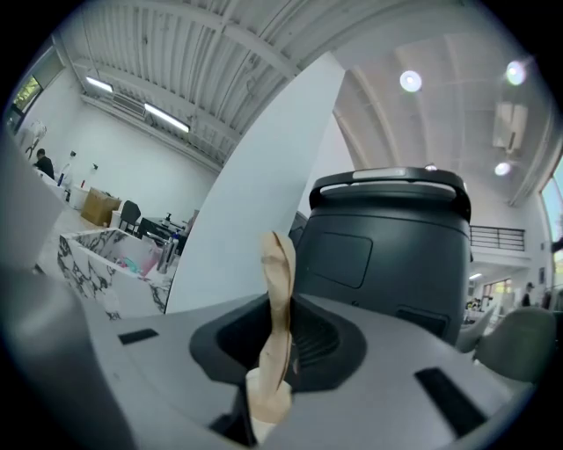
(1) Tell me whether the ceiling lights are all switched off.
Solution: No, several ceiling lights are glowing.
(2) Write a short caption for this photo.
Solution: A tilted fisheye view of a bright, high-ceilinged workspace with a large dark machine-like object rising in front.
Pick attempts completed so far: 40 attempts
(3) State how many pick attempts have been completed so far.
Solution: 40 attempts
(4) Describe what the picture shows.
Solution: A wide fisheye view shows a tan, crinkled strip in front of a dark recess on a grey surface, with a large dark grey object behind it, a white partition, and an open room with a marble-patterned container and a cardboard box on the left.
(5) If you measured straight from the spot at pixel 241,295 to the point @ 277,308 with a ruler, what would you get, in inches? Use a full sentence.
Solution: Between the spot at pixel 241,295 and the point @ 277,308, the distance is 10.5 inches.
